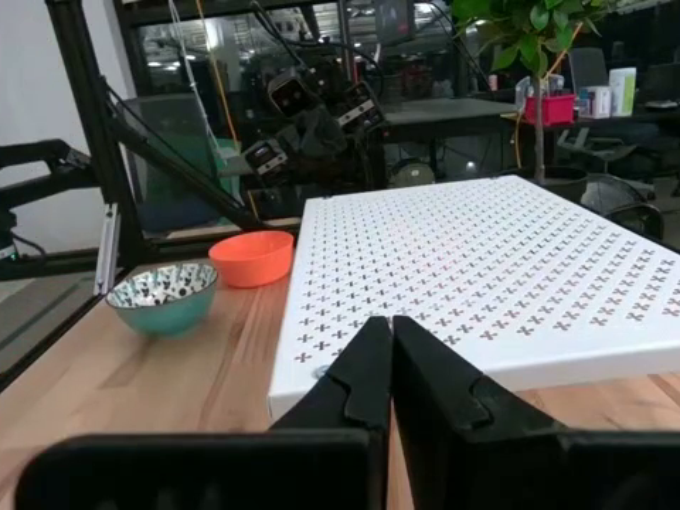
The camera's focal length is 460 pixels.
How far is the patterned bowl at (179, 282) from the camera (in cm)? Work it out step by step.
True span ≈ 11.9 cm
Opposite edges: (106, 299), (211, 299)
Apparent span = 211 - 106 = 105 px
Depth = focal length · true span / apparent span = 460 · 11.9 / 105 = 52.1 cm
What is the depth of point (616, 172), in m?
3.197
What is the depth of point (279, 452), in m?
0.034
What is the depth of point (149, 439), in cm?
3.4
